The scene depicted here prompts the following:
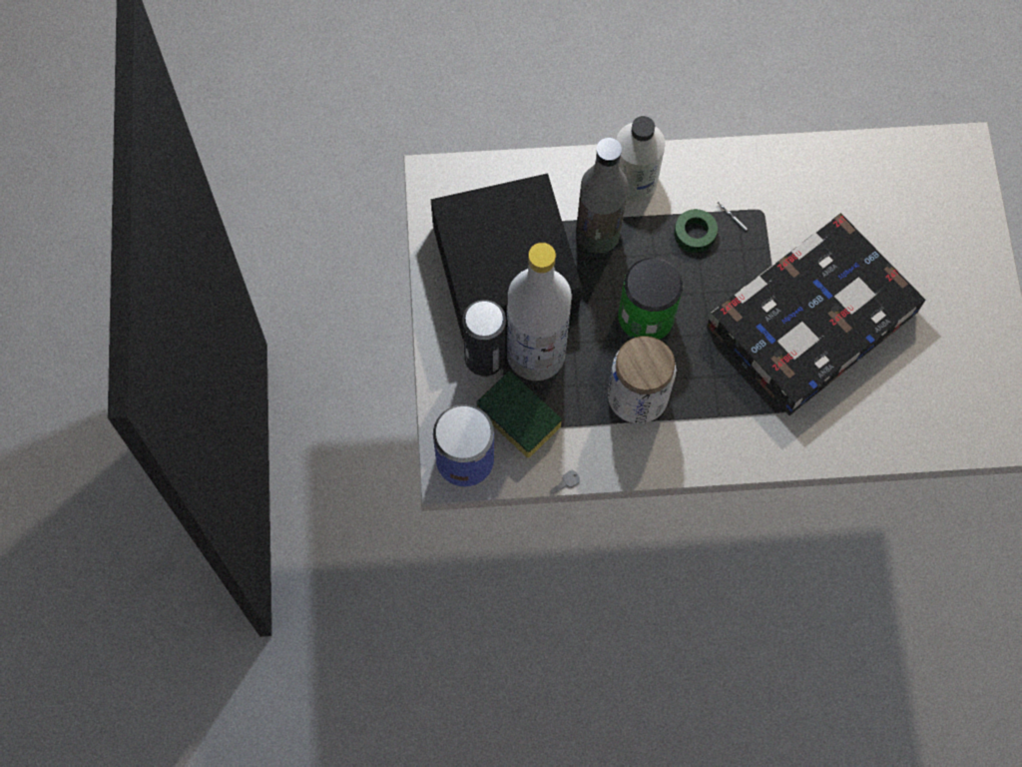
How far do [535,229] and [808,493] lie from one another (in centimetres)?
90.6

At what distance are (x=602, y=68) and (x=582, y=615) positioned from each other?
105.1 centimetres

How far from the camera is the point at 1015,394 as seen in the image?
2058mm

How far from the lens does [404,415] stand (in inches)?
108.40

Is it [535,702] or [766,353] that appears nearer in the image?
[766,353]

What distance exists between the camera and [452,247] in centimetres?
203.4

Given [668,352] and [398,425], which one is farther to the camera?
[398,425]

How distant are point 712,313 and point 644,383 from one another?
17.2cm

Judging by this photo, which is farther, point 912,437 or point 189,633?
point 189,633

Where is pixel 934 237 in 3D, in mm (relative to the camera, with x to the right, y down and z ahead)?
(571, -197, 2137)

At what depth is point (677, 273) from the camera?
199.1cm

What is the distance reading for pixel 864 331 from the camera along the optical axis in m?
2.034

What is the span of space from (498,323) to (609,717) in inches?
35.49

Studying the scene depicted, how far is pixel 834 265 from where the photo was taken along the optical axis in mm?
2066

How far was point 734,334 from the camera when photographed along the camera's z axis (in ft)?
6.664

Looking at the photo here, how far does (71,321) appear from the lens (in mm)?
2811

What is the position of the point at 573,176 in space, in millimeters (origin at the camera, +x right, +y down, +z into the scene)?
(85, -283, 2165)
